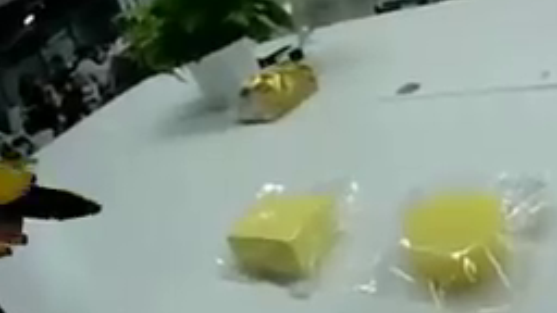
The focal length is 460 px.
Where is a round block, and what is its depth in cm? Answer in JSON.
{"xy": [453, 238], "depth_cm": 30.9}
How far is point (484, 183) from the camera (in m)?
0.41
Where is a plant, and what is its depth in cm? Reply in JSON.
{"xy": [209, 22], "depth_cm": 89.7}
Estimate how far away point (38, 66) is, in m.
5.49
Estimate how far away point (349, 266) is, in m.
0.39
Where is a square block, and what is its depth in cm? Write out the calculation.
Pixel: (283, 233)
Endpoints: (229, 238), (336, 238)
Apparent size = 336 − 229 = 107 px
True size ≈ 9.9 cm
Distance = focal length × true size ÷ apparent size = 460 × 9.9 ÷ 107 = 42.6 cm
